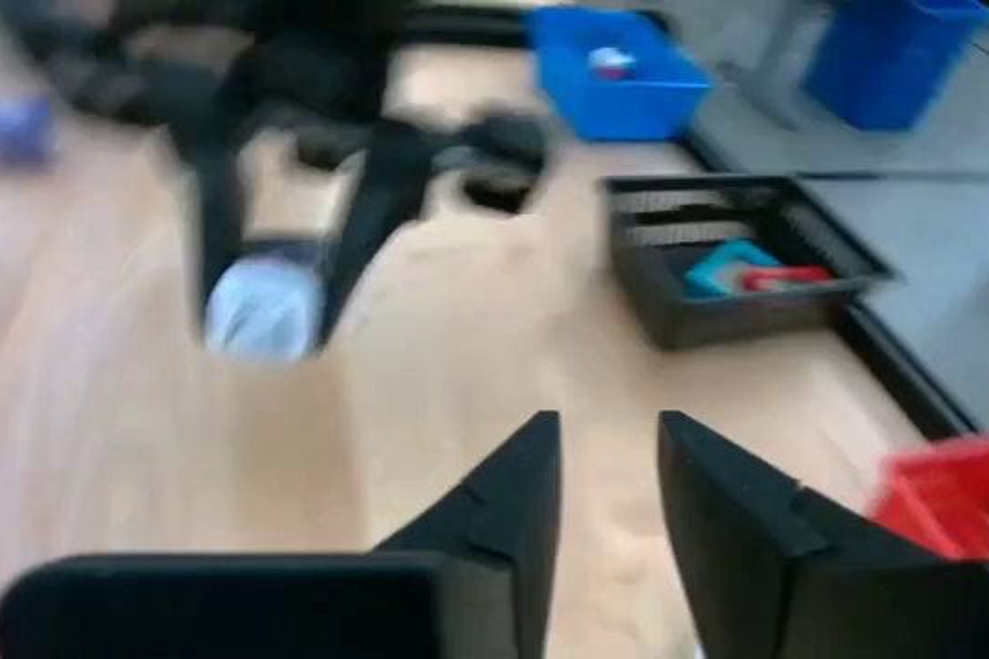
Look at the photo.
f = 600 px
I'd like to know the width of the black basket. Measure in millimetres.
154mm or so.
